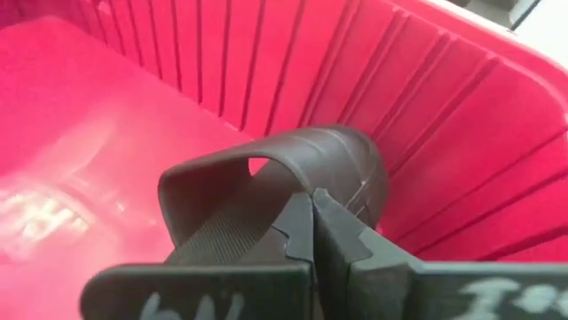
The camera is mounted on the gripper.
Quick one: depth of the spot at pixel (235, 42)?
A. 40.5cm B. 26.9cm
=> B. 26.9cm
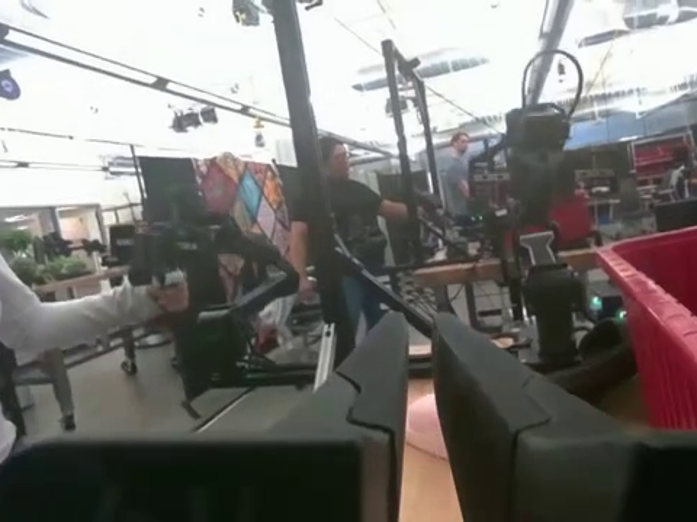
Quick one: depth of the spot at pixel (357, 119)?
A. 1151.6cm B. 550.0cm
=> B. 550.0cm
